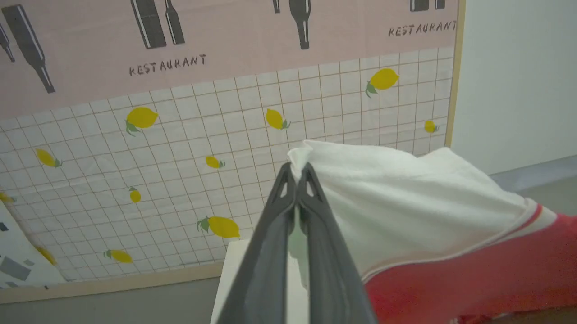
Prompt: Farther one, the point at 499,81 or the panel at 180,148?
Response: The point at 499,81.

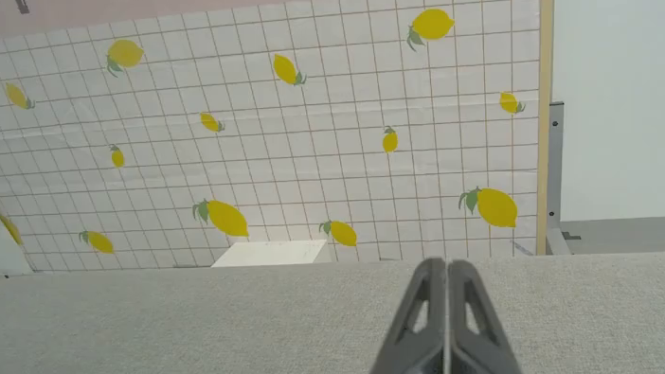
Prompt: Farther one, the point at 601,240 or the point at 201,341?
Response: The point at 601,240.

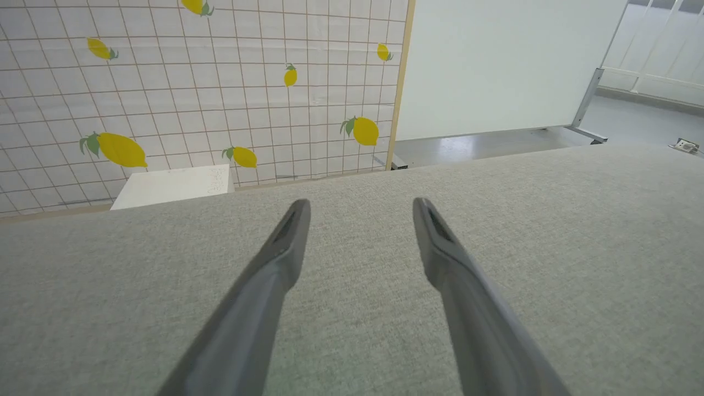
Prompt: Farther one, the point at 160,131 or the white panel at 506,60?
Response: The white panel at 506,60.

